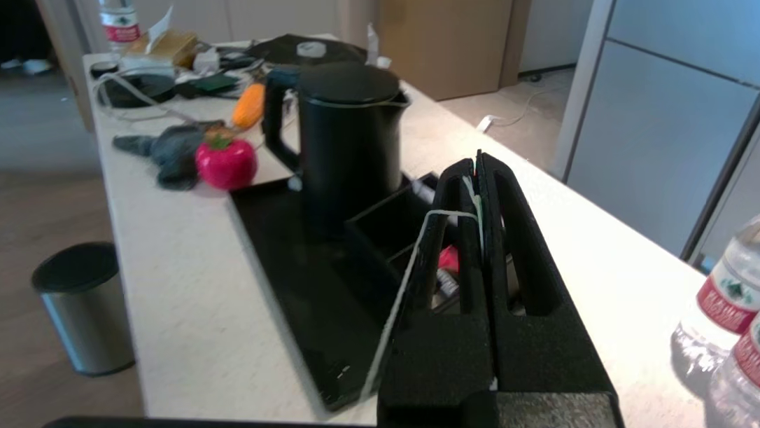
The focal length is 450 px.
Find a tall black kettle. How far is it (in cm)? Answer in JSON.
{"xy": [351, 99], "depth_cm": 48.9}
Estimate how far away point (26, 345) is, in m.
1.392
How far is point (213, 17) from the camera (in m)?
1.999
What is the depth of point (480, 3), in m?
2.925
